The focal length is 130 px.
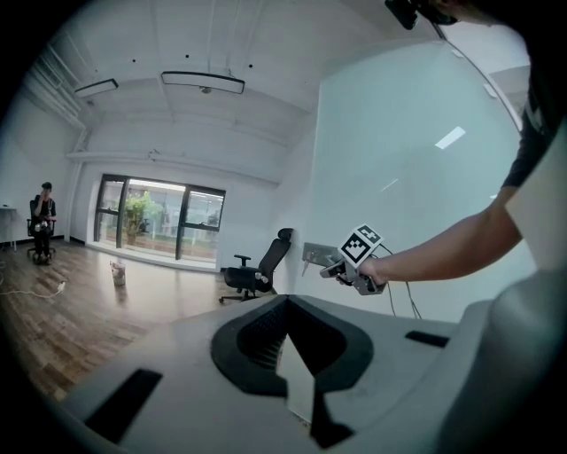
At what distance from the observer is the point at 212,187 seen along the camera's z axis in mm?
2638

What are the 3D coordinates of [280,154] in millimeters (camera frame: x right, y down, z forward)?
(-79, -1692, 2883)

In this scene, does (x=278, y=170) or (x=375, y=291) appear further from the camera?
(x=278, y=170)

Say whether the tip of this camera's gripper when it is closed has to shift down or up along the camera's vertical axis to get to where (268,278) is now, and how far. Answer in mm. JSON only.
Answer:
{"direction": "down", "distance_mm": 594}

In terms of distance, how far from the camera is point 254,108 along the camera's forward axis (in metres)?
2.058

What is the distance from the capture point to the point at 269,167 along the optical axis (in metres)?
2.826

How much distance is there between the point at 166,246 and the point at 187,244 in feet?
1.785

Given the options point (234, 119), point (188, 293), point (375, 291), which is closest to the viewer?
point (375, 291)

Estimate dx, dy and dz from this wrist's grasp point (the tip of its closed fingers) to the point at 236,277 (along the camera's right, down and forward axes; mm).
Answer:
(-559, 544, 1359)

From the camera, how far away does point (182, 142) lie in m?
2.149

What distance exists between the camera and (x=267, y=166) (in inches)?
110.95

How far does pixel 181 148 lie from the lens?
2.152 m

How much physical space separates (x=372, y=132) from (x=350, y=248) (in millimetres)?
609

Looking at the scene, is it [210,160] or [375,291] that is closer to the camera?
[375,291]

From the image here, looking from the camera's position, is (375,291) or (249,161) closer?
(375,291)

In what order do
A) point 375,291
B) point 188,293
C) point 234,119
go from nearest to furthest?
point 375,291 < point 188,293 < point 234,119

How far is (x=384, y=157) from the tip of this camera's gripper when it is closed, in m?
0.645

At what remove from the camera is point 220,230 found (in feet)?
8.764

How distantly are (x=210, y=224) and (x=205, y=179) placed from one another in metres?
1.011

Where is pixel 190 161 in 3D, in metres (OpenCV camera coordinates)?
(-1.722, -1.205, 2.014)

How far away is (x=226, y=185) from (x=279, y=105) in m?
1.937

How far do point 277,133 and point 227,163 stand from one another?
1341mm

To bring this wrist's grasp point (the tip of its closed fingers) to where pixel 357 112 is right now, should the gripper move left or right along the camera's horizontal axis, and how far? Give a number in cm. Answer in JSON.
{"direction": "right", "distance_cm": 40.6}

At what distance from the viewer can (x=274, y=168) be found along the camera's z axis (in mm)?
2853

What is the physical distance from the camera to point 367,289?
0.271m

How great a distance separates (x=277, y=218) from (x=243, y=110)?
2.307m

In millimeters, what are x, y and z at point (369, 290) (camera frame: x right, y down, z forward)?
(206, 152, 270)
